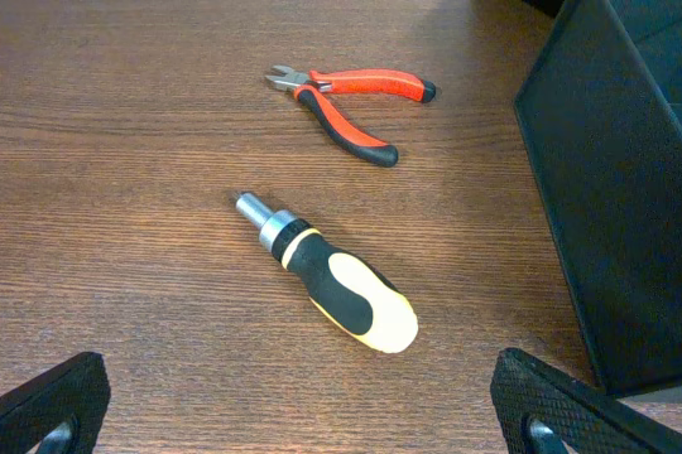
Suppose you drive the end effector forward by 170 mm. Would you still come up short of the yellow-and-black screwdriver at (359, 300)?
No.
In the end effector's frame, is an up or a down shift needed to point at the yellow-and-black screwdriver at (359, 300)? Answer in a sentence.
Move down.
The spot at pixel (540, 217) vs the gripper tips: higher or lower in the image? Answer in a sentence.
The spot at pixel (540, 217) is higher in the image.
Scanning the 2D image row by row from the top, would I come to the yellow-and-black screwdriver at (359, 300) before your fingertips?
Yes.
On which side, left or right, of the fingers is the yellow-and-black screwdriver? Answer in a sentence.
The yellow-and-black screwdriver lies to the gripper's right.
